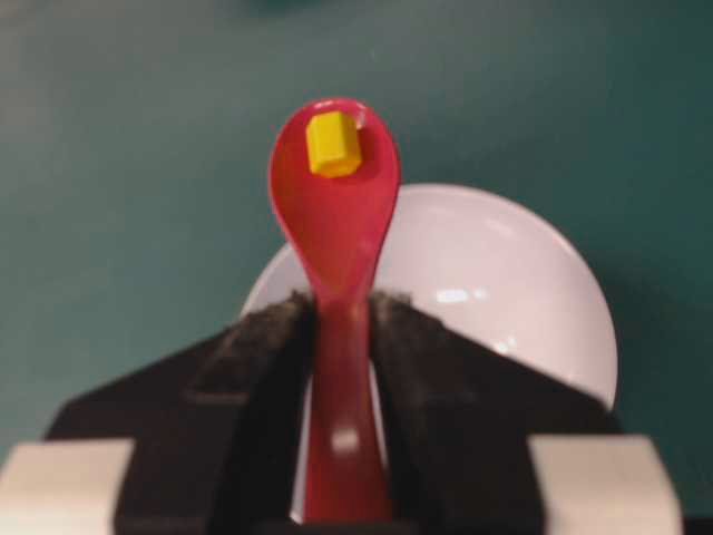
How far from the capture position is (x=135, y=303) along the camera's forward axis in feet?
1.338

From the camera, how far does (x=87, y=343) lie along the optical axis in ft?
1.325

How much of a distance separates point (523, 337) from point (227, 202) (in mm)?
194

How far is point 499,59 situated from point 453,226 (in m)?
0.150

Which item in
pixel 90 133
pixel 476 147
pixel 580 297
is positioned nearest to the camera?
pixel 580 297

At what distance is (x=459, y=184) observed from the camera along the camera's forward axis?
390 millimetres

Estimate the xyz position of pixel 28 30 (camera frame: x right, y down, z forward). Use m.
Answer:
(-0.244, -0.186, 0.545)

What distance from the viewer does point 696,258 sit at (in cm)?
33.9

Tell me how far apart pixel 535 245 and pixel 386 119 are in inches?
6.06

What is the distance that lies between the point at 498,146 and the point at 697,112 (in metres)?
0.102

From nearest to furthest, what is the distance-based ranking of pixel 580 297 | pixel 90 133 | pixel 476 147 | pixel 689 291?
pixel 580 297, pixel 689 291, pixel 476 147, pixel 90 133

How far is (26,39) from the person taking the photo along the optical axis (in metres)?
0.540

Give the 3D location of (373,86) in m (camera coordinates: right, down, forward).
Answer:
(0.013, -0.115, 0.435)

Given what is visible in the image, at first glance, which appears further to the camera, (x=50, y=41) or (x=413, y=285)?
(x=50, y=41)

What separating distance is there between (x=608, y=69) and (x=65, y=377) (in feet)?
1.128

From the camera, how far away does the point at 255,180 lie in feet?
1.395

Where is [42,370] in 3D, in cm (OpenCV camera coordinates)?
(-17.2, 5.2, 40.3)

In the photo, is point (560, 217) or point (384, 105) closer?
point (560, 217)

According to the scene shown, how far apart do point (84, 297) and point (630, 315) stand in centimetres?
29.6

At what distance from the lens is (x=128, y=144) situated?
0.464m

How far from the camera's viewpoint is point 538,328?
31.0cm

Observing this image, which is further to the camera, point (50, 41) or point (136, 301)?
point (50, 41)

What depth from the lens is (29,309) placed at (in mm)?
425
